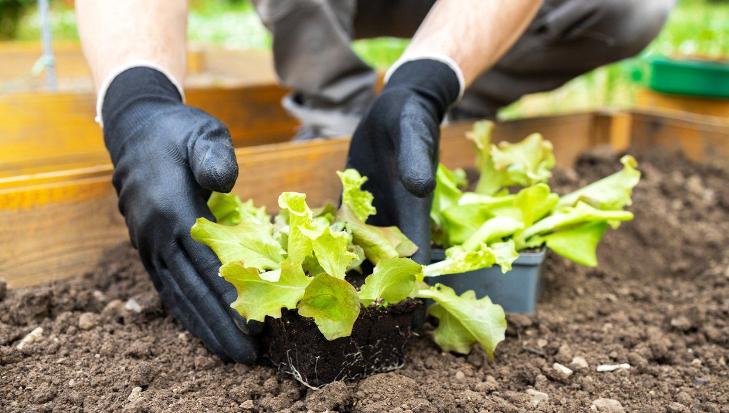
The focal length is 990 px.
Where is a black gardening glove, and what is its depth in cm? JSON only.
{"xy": [174, 200], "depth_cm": 69.0}
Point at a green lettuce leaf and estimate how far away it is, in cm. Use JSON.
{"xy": [572, 220], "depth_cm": 75.4}
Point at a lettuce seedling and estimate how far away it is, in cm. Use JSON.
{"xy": [327, 256], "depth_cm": 62.9}
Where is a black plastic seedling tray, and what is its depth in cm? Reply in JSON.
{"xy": [500, 284], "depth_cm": 76.1}
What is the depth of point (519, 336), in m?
0.737
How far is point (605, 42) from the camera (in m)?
1.032
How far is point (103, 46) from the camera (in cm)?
79.3
